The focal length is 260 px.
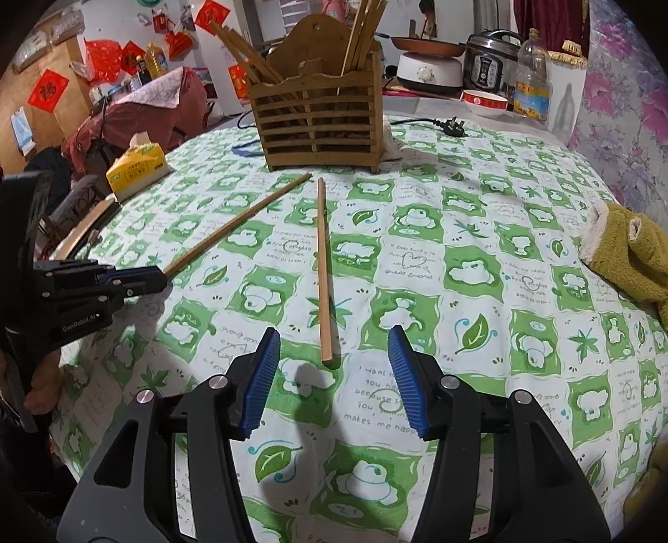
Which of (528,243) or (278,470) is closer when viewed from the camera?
(278,470)

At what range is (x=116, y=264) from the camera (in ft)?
0.71

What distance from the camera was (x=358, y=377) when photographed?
0.409ft

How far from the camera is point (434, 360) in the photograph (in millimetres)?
90

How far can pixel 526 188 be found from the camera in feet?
0.75

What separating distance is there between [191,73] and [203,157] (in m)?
1.74

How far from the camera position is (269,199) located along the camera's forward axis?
0.833 feet

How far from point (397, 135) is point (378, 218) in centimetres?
23.1

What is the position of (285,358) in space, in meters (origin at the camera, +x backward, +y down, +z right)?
(-0.138, 0.051, -0.028)

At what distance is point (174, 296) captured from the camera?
6.97 inches

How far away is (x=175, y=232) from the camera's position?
0.786 ft

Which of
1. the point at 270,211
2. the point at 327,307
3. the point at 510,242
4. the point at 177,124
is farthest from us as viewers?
the point at 177,124

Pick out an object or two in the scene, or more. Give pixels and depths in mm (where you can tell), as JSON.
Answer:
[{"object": "plain chopstick", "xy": [322, 267], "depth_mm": 176}, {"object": "plush toy", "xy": [631, 259]}]

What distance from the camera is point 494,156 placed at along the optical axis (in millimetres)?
289

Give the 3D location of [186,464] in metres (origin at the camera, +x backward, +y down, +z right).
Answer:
(-0.090, 0.106, -0.079)

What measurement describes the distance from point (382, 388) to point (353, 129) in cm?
24.4

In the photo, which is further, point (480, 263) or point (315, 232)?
point (315, 232)

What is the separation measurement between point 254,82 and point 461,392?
32.5 cm
